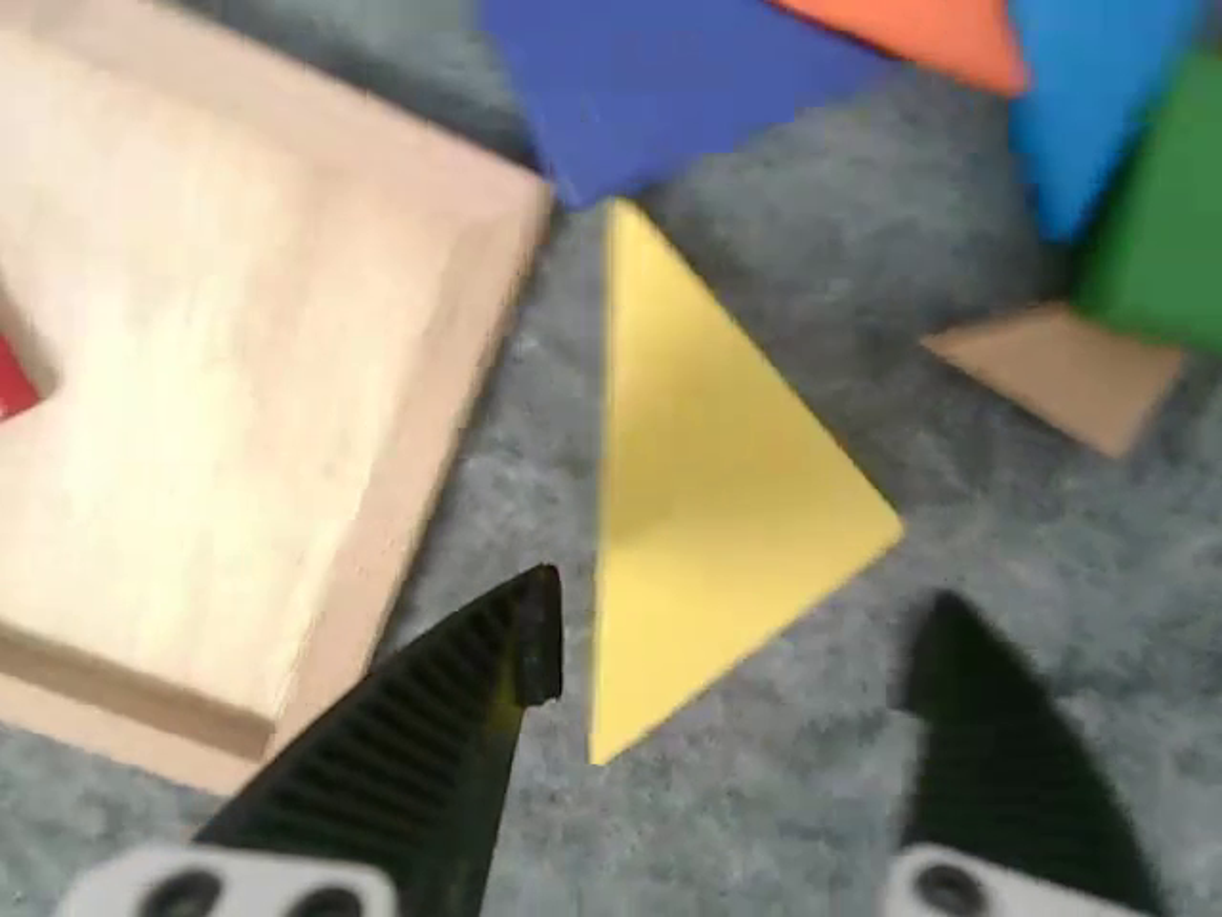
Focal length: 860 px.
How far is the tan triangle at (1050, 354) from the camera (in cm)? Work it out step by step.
Physical size ≈ 1.5 cm
Opposite edges: (1025, 407), (1072, 311)
Size in the image = √((1072 − 1025)² + (407 − 311)²) = 107 px
Distance from the camera = focal length × physical size ÷ size in the image = 860 × 1.5 ÷ 107 = 12.1 cm
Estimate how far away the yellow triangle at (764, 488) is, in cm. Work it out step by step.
Physical size ≈ 4.5 cm
Opposite edges: (602, 482), (876, 493)
Size in the image = √((876 − 602)² + (493 − 482)²) = 274 px
Distance from the camera = focal length × physical size ÷ size in the image = 860 × 4.5 ÷ 274 = 14.1 cm
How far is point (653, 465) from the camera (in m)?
0.138
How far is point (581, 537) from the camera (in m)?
0.149
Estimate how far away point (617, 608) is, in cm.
14.6
